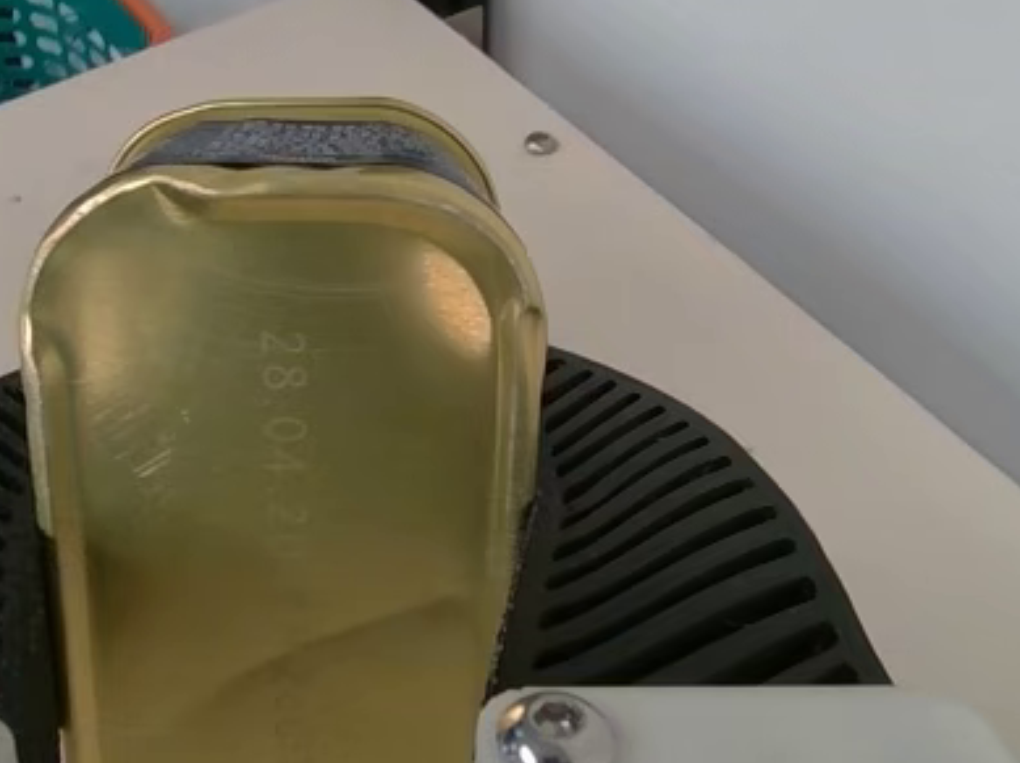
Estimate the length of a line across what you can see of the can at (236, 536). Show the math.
Actual span ≈ 4.3 cm
Opposite edges: (48, 536), (517, 536)
Span in the image = 517 − 48 = 469 px
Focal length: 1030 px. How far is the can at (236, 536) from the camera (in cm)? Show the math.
Depth = focal length × actual span ÷ span in the image = 1030 × 4.3 ÷ 469 = 9.4 cm
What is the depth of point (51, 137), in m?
0.470
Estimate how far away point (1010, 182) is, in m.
0.338
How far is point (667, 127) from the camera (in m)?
0.477
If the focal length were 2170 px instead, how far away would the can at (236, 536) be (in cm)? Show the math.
Depth = focal length × actual span ÷ span in the image = 2170 × 4.3 ÷ 469 = 19.9 cm
